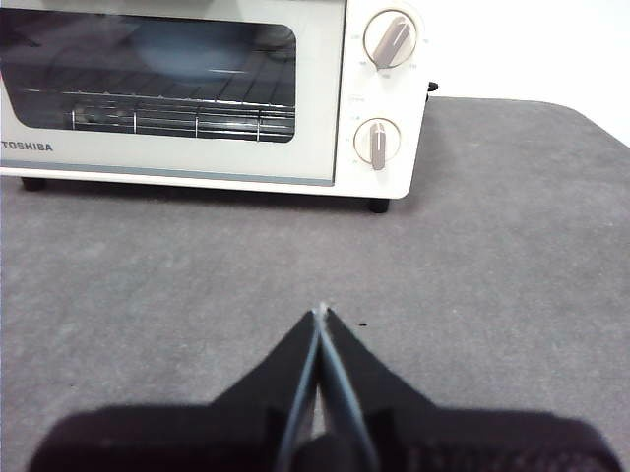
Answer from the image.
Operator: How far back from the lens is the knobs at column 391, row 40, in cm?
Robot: approx. 30.4 cm
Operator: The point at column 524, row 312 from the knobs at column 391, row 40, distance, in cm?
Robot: approx. 21.0 cm
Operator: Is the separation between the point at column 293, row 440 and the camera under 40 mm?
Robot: no
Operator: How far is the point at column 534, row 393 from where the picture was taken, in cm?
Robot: approx. 25.5 cm
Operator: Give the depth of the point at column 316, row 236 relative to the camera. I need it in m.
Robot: approx. 0.373 m
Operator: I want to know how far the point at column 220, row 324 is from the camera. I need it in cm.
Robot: approx. 28.2 cm
